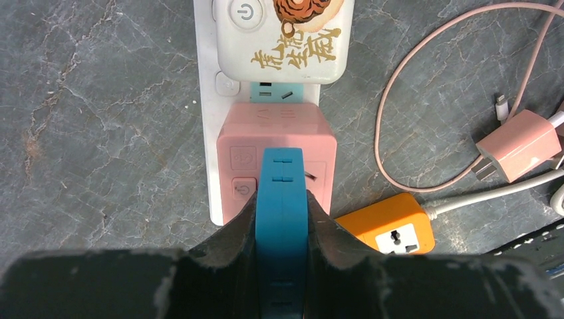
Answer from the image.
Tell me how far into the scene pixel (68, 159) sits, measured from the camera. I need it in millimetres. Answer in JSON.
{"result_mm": 230}
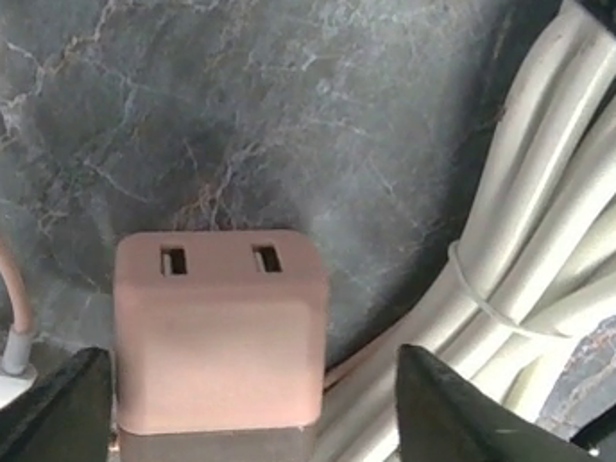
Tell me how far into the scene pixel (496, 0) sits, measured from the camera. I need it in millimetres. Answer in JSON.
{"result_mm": 146}
